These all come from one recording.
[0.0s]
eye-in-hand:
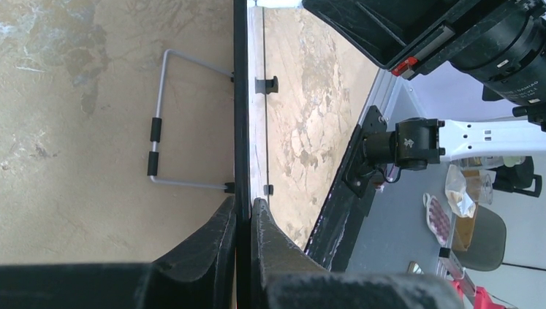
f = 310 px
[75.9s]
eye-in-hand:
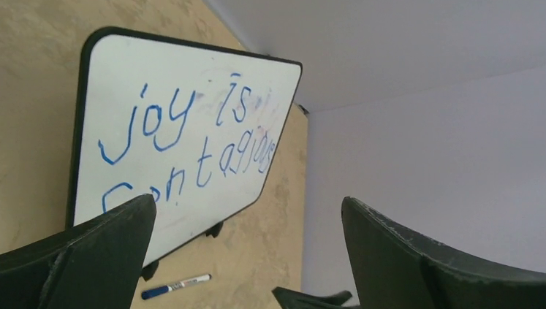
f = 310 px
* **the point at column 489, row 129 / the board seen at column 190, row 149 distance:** 78 cm
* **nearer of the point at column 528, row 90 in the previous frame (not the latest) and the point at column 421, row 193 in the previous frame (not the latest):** the point at column 528, row 90 in the previous frame (not the latest)
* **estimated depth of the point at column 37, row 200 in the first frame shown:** 27 cm
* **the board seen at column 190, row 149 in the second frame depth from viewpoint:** 39 cm
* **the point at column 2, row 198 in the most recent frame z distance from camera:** 31 cm
